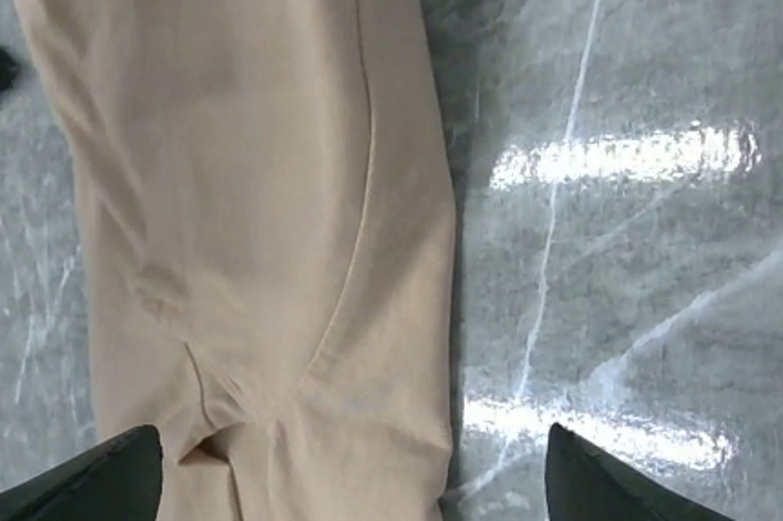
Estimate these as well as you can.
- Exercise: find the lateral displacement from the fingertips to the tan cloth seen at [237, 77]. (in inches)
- 2 inches left
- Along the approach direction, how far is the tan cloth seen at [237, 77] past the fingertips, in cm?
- 17 centimetres
